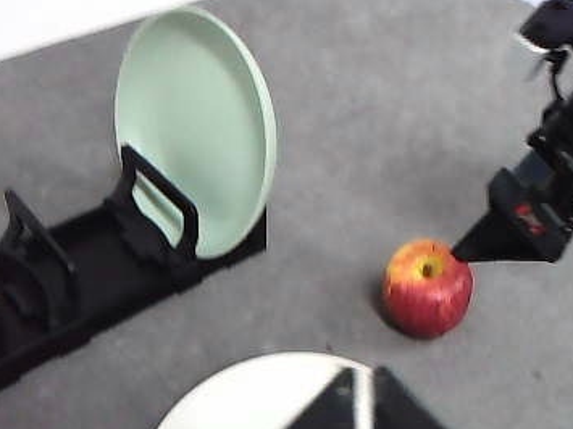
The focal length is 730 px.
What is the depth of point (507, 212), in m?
0.506
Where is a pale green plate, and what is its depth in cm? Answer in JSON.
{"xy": [192, 95], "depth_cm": 60.7}
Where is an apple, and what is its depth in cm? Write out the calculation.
Pixel: (428, 286)
Edges: (392, 258), (459, 321)
Size in the image = sqrt((459 - 392)^2 + (321 - 258)^2) = 92 px
Real size: about 7.1 cm
Distance from the camera = focal length * real size / size in the image = 730 * 7.1 / 92 = 56.3 cm
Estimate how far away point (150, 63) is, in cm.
61.9
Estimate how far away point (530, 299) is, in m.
0.636
